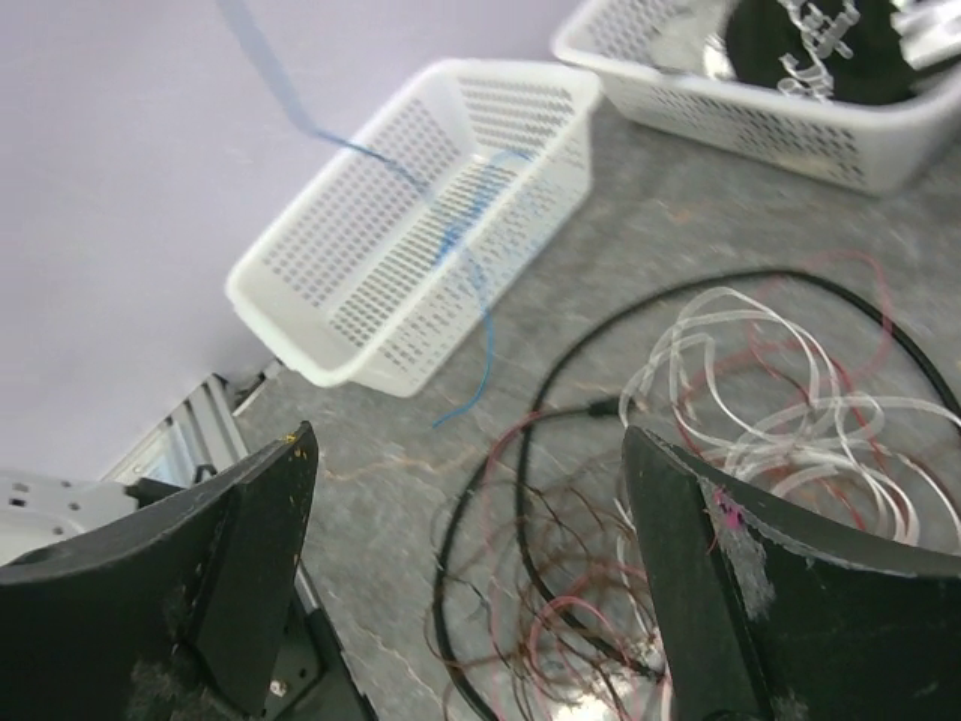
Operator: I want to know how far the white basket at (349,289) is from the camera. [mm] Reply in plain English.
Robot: Along the camera's viewing axis, the white basket at (349,289) is 659 mm out.
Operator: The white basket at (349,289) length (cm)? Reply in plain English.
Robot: The span of the white basket at (349,289) along its longest direction is 35.3 cm.
